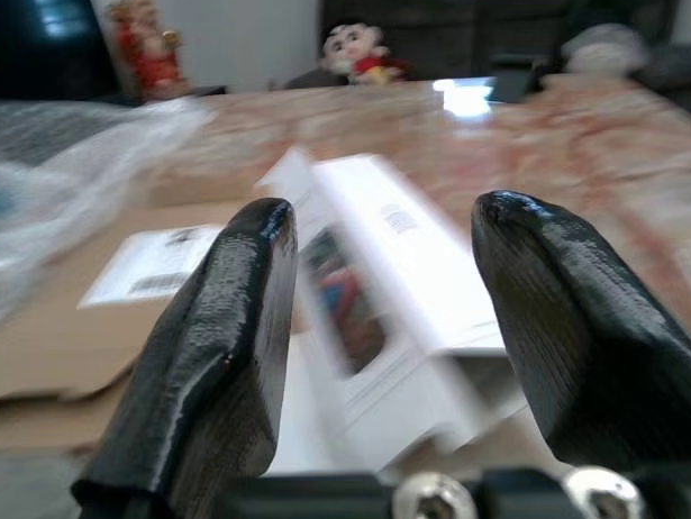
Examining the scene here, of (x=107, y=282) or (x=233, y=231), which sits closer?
(x=233, y=231)

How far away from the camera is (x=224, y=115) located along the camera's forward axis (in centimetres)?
82.9

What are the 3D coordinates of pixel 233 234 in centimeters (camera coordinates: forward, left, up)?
(7.2, 1.8, 0.4)

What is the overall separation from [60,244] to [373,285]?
241mm

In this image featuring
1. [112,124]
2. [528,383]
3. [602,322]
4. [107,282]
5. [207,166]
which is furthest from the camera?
[207,166]

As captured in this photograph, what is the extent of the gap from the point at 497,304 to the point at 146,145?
0.377m

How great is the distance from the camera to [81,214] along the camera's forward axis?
362 millimetres

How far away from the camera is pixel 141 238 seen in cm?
36.9

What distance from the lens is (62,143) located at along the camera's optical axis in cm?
37.3

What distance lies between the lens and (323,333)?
265 mm

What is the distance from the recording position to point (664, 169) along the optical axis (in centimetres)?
43.4

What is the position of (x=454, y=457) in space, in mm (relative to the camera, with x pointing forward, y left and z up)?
(186, -44, -80)

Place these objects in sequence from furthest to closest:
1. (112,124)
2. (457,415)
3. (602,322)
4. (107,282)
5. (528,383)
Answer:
(112,124) → (107,282) → (457,415) → (528,383) → (602,322)

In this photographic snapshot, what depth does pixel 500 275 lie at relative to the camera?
8.8 cm

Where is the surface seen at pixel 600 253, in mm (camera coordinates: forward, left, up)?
(65, -36, 1)

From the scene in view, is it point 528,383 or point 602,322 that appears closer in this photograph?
point 602,322

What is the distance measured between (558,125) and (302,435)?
0.540 m

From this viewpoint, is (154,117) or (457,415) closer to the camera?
(457,415)

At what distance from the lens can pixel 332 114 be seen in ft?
2.528

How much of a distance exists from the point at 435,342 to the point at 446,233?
9.3 cm

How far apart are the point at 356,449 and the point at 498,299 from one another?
0.129m

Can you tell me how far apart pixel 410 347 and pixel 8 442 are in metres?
0.193

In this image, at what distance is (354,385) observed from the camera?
0.734 feet
